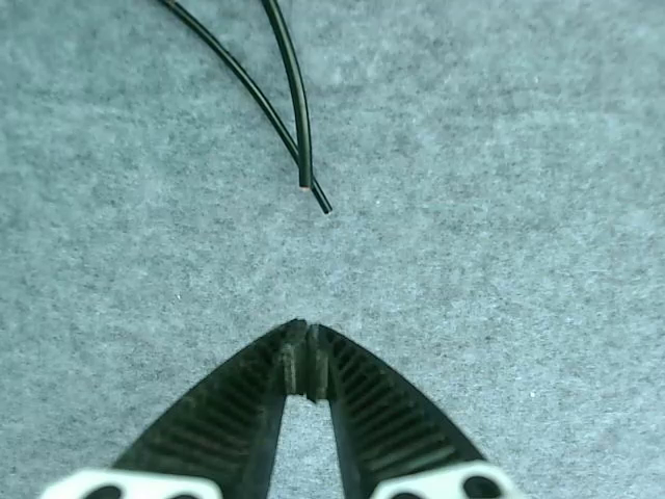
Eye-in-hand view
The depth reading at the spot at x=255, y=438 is 8.7 centimeters.
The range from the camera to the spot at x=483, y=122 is 15.9 centimeters.
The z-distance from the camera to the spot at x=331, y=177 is 16.7 centimeters.
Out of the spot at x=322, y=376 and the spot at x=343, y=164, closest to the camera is the spot at x=322, y=376.
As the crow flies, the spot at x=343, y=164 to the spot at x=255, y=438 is 10.3 centimeters.
